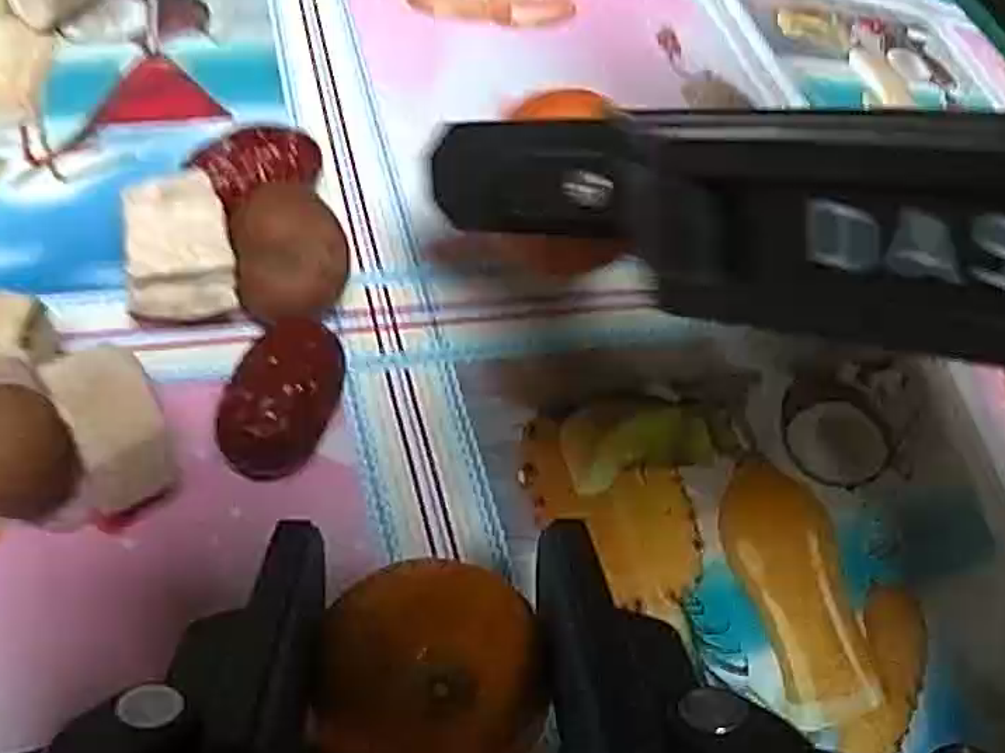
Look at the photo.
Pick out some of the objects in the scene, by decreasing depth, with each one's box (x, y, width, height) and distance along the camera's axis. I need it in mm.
red date: [187, 125, 136, 85], 166 mm
brown round longan: [230, 182, 122, 143], 149 mm
beige cube: [122, 168, 115, 155], 143 mm
red date: [213, 317, 132, 163], 139 mm
beige cube: [39, 346, 139, 170], 121 mm

